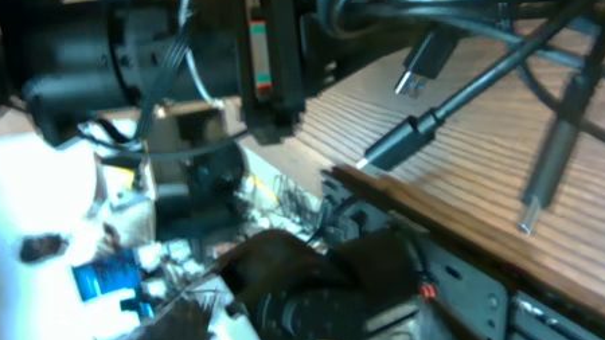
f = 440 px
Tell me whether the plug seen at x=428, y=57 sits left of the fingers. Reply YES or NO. NO.
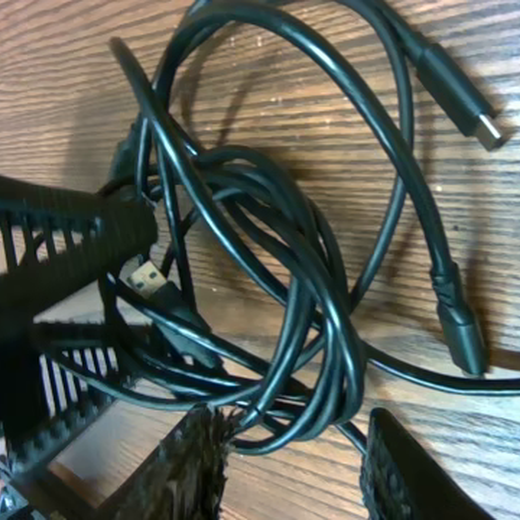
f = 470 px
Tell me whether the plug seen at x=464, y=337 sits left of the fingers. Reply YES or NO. NO.
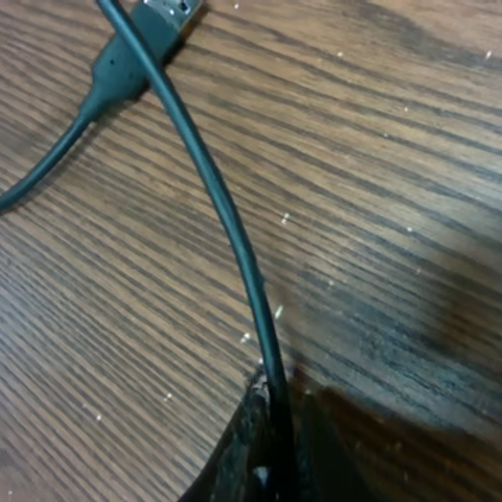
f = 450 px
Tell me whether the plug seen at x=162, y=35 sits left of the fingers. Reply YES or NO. YES.
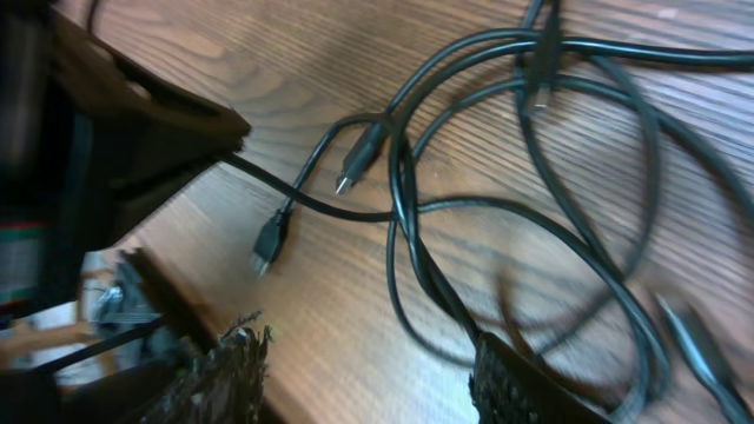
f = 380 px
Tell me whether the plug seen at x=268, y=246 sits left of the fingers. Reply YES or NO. YES.
